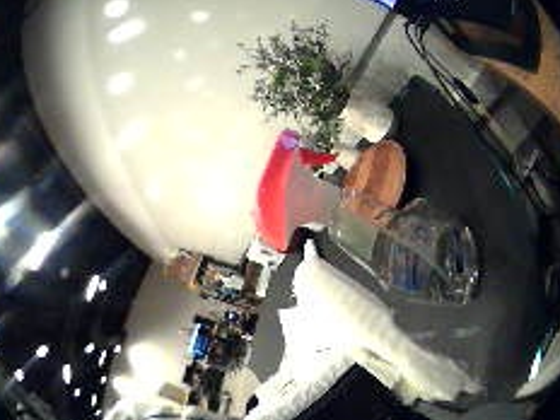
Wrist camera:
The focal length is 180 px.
- Is the point at (112, 264) less than 2 m from the camera? Answer yes or no.
= No
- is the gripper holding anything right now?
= can't tell, no clear grip visible
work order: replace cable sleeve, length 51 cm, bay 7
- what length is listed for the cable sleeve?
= the listed length is 51 cm.
- How far does the brown round board at (377, 175) lie from the point of view of this shot? (Unit: m) Round it. Leave out the unit.
= 0.4
- Of the point at (150, 78) and the point at (162, 310), which one is farther from the camera?
= point at (162, 310)
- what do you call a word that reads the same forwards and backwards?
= it's called a palindrome.
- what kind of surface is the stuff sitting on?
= a dark grey tabletop
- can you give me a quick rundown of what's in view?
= it's a tilted, wide-angle view of a dark table with a clear glass container, a round brown piece, a red and pale object and some crumpled white cloth. a leafy green plant in a white pot stands by a pale wall. there are cables at the upper right and some cluttered gear in the background.
